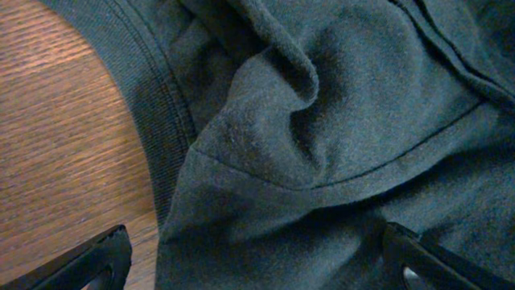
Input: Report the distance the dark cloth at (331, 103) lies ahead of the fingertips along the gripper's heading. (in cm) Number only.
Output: 2.6
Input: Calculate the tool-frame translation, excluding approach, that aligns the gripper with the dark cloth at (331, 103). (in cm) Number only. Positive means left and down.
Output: [-2.9, -4.3]
